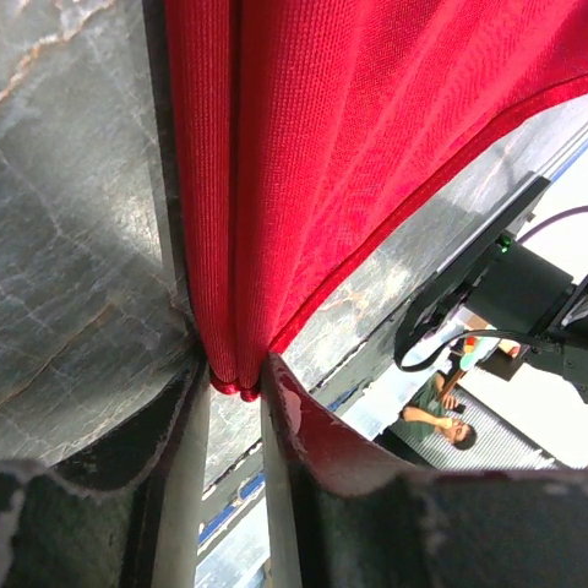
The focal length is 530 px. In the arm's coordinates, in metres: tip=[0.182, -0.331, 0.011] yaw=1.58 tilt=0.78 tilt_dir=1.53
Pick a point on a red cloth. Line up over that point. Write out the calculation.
Red cloth: pixel (414, 98)
Where the gripper would land: (230, 361)
Gap right in the picture ≈ 0.073 m
Gap up in the picture ≈ 0.048 m
Picture right, in the arm's axes = (cos(yaw), sin(yaw)) = (cos(1.58), sin(1.58)) = (-0.009, 1.000)
Picture up, in the arm's axes = (-sin(yaw), cos(yaw)) = (-1.000, -0.009)
Move = gap right * picture right + gap up * picture up = 0.073 * (-0.009, 1.000) + 0.048 * (-1.000, -0.009) = (-0.049, 0.073) m
New position = tip + move = (0.182, -0.331) + (-0.049, 0.073) = (0.133, -0.258) m
Length of the move = sqrt((-0.049)^2 + 0.073^2) = 0.088 m
Lined up already (within 0.02 m)? 0.088 >= 0.02, so no
